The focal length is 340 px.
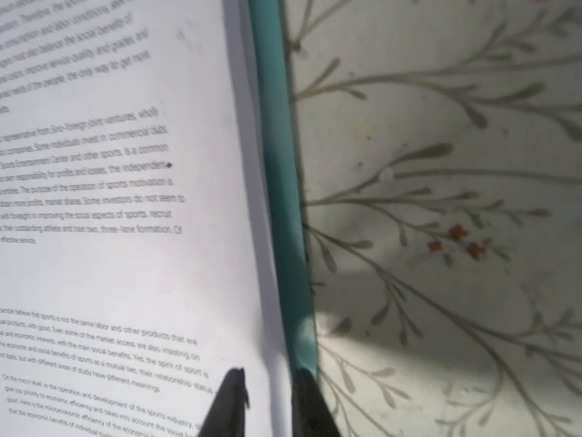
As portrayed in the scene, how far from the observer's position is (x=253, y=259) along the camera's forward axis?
0.356 ft

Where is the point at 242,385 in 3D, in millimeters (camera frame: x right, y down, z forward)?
(-13, 41, 90)

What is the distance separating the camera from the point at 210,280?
117 mm

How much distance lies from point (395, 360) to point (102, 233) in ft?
0.369

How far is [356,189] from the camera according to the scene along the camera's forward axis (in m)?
0.093

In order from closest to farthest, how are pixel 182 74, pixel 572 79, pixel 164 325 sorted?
pixel 572 79 < pixel 182 74 < pixel 164 325

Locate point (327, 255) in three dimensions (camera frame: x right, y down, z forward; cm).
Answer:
(1.0, 1.0, 10.2)

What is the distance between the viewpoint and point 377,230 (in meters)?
0.094

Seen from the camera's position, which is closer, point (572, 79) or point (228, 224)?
point (572, 79)

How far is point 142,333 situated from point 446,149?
0.413 feet

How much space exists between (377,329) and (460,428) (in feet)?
0.111

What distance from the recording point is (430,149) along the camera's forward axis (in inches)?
3.30

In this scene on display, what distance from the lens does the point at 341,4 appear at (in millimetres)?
80

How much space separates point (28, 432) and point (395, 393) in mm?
208

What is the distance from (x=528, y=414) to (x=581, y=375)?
1.6 centimetres

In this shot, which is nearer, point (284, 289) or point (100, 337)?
point (284, 289)

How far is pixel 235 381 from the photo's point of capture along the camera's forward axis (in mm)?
88

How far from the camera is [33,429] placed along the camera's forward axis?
0.610 ft

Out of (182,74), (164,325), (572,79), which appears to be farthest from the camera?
(164,325)

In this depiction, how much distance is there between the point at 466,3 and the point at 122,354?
0.537 feet

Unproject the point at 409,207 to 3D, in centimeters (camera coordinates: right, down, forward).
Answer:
(3.0, -0.3, 9.0)

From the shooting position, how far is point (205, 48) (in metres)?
0.093
